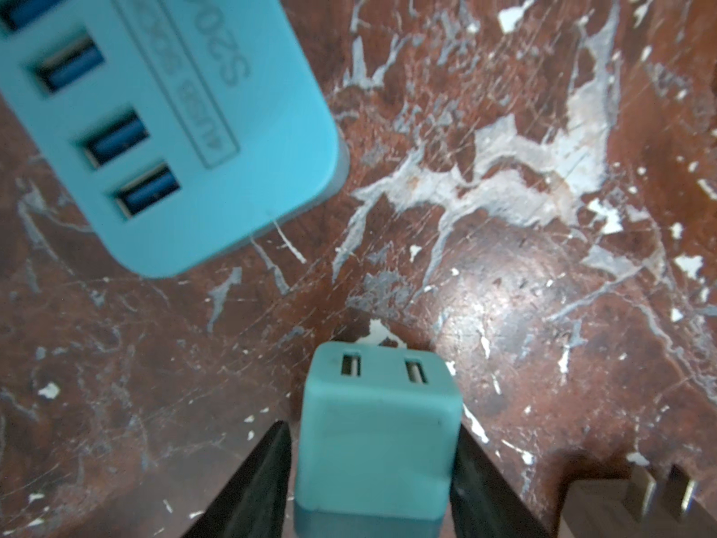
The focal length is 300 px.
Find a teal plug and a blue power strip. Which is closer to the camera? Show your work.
Teal plug: at (383, 398), depth ≈ 7.3 cm
Blue power strip: at (165, 99), depth ≈ 5.2 cm
Depths: 5.2 < 7.3
Answer: blue power strip
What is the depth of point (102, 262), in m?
0.089
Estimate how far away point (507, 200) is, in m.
0.088
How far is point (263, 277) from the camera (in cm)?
9.1
